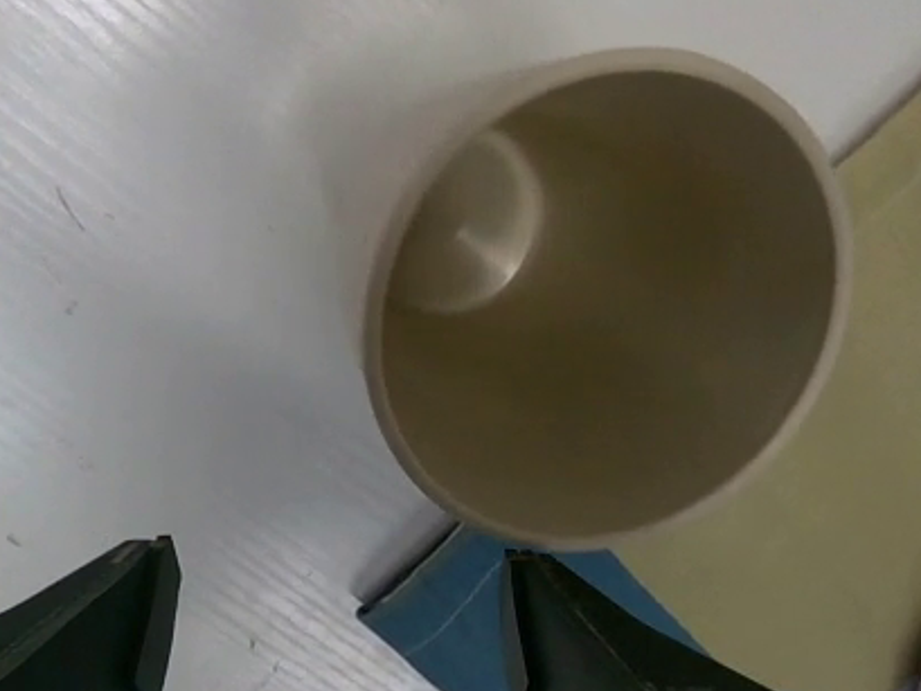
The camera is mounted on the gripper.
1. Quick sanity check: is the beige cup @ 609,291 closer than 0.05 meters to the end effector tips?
nope
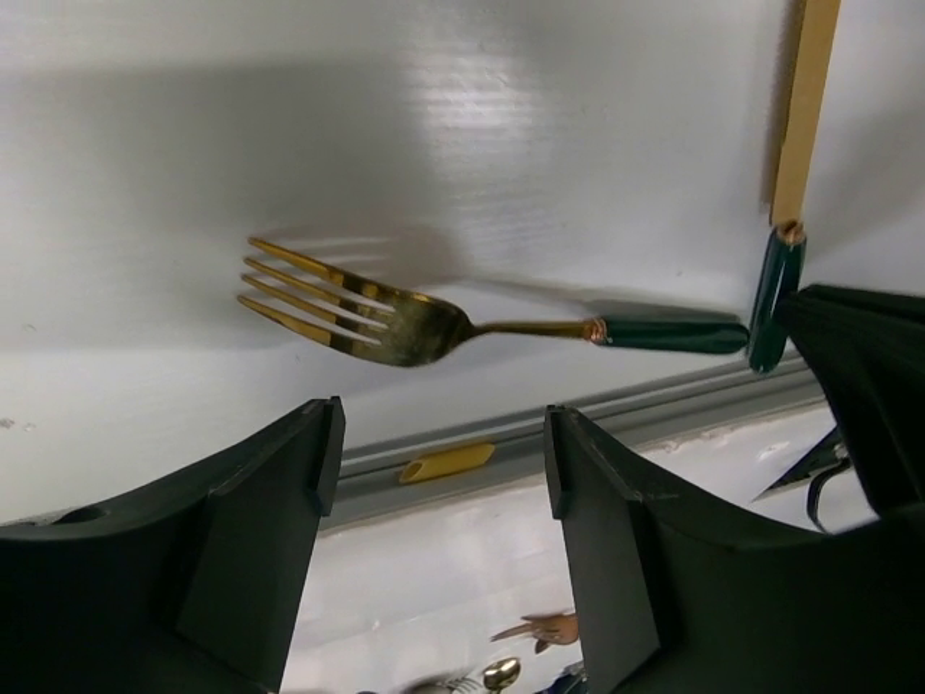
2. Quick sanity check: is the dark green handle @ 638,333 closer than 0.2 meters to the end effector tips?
yep
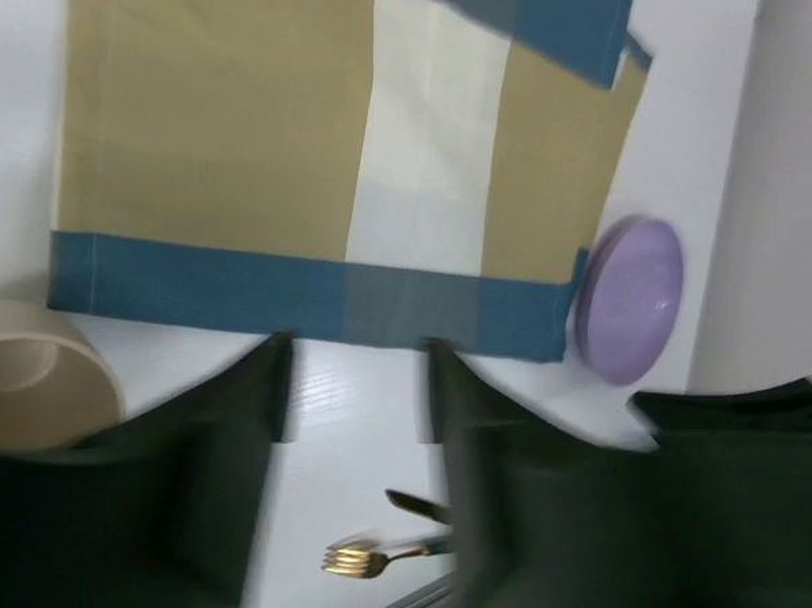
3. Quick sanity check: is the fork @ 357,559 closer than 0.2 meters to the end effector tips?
nope
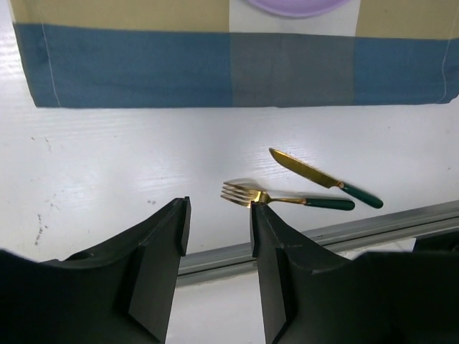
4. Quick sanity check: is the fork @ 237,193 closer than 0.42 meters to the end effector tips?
yep
